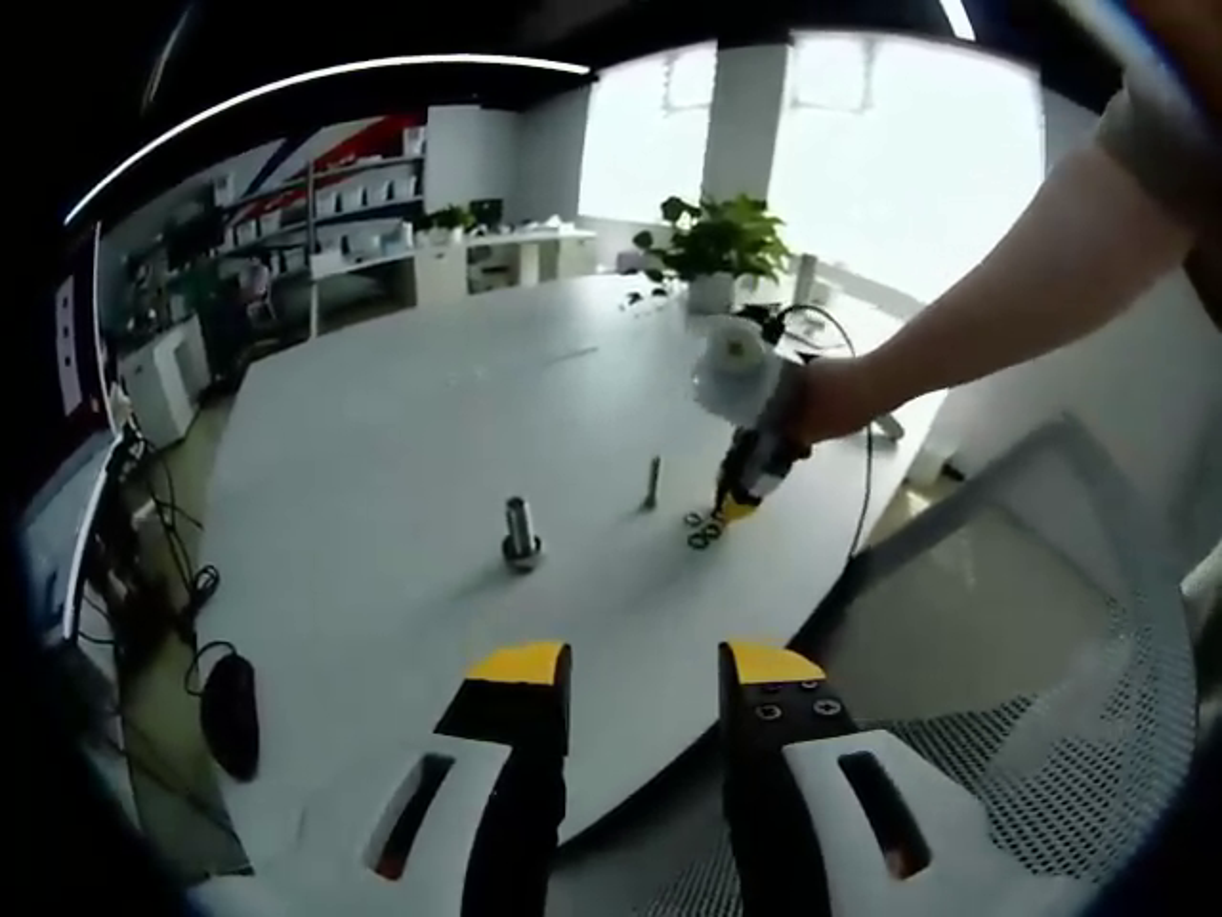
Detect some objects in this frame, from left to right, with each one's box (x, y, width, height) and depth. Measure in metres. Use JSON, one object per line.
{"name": "white desk", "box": [199, 277, 666, 588], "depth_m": 0.382}
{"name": "shelving unit", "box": [221, 195, 201, 61], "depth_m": 3.651}
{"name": "white desk", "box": [309, 229, 287, 107], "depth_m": 2.457}
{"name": "green potted plant", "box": [426, 204, 49, 41], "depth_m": 2.666}
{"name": "metal bolt", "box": [502, 497, 40, 76], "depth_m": 0.320}
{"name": "green potted plant", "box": [634, 195, 156, 118], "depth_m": 0.880}

